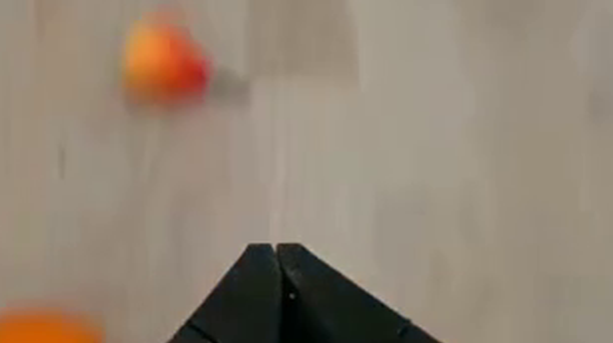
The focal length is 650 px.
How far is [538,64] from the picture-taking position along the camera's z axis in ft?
0.959

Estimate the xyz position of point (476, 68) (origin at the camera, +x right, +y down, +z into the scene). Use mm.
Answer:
(71, -44, 288)

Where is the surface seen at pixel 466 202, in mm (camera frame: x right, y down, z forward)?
(62, 12, 270)

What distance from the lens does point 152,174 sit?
0.255m

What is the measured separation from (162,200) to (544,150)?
0.158 m

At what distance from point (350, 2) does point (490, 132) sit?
3.21 inches

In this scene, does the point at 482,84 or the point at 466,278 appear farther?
the point at 482,84

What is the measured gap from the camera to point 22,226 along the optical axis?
24.2 cm

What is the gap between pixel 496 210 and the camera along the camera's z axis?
0.888 feet

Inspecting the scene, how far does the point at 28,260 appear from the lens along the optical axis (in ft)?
0.783

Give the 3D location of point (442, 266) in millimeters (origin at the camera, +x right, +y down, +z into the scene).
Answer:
(51, 37, 261)

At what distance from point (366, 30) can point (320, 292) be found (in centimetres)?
21.7

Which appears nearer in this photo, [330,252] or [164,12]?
[330,252]

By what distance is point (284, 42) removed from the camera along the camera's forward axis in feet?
0.917

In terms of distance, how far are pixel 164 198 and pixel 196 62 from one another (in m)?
0.057

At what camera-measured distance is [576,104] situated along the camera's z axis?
289 mm

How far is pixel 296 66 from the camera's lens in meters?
0.277

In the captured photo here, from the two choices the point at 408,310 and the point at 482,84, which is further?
the point at 482,84

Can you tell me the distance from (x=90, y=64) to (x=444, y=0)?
15.8 cm

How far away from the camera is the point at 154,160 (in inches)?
10.12

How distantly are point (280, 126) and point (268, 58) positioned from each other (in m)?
0.031
